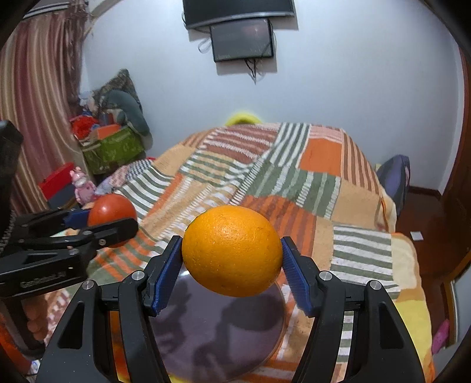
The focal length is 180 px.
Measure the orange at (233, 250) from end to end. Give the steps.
Real span ≈ 5.6 cm
Endpoints: (181, 246), (282, 255)
Apparent span = √((282 − 181)² + (255 − 246)²) = 101 px
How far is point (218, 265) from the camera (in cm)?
8.5
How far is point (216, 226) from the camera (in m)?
0.092
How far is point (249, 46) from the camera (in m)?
0.835
